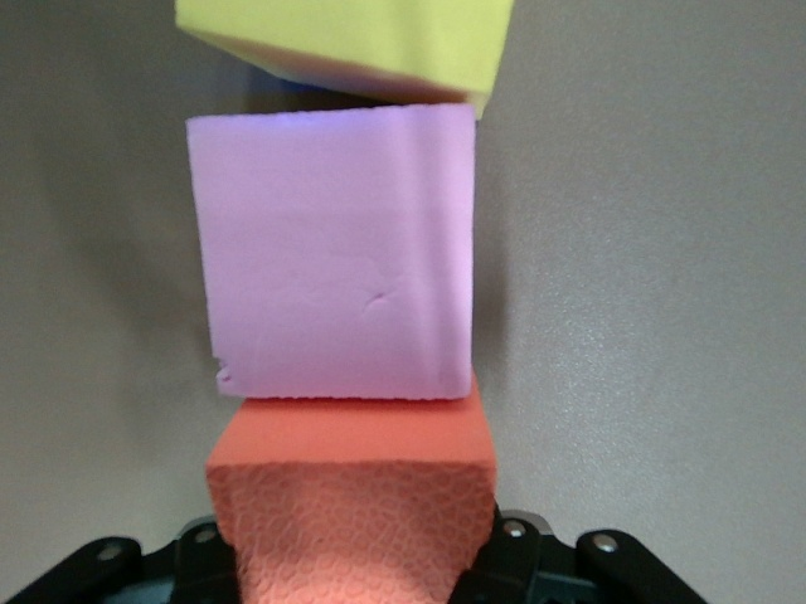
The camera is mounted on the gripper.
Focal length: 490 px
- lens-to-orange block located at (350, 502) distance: 99 mm.
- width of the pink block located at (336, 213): 58 mm.
